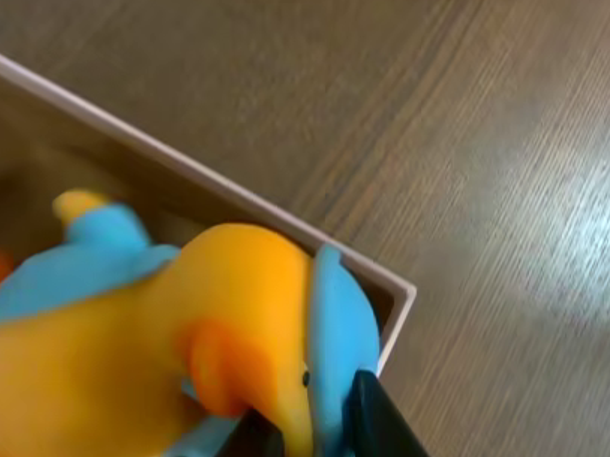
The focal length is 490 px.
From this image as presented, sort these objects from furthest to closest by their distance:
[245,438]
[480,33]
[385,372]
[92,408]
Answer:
[480,33] → [385,372] → [92,408] → [245,438]

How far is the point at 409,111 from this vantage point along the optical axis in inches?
10.61

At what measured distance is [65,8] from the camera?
27.7 centimetres

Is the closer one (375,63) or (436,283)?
(436,283)

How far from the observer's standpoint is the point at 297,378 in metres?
0.081

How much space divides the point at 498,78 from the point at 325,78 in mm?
102

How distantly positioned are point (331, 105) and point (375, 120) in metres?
0.025

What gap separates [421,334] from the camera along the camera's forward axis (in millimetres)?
236

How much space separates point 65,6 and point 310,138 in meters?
0.159

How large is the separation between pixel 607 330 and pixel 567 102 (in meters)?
0.131

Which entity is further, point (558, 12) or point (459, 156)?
point (558, 12)

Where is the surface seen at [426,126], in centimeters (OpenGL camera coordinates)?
(6.8, 5.7, -26.8)

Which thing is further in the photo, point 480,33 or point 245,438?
point 480,33

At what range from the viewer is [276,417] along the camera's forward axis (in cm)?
7.4

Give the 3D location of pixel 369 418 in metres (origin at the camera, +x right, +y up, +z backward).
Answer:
(0.010, -0.028, -0.072)

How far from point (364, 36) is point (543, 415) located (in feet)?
0.735

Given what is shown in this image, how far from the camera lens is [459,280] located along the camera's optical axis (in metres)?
0.244

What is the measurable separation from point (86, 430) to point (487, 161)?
22.9cm

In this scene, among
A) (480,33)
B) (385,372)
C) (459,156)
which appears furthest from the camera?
(480,33)

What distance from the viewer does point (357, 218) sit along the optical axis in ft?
0.823

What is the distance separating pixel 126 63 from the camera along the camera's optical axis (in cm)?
26.9

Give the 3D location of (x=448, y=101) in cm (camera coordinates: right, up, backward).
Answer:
(8.2, 7.3, -27.3)

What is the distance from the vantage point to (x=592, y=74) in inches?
11.17
